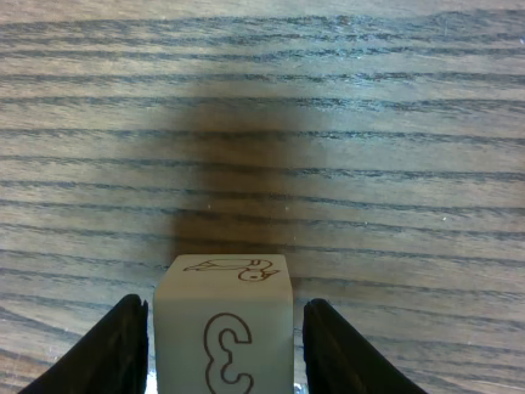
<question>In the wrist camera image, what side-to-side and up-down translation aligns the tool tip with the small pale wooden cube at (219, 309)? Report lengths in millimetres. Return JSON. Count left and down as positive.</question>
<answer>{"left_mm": 3, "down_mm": -13}</answer>
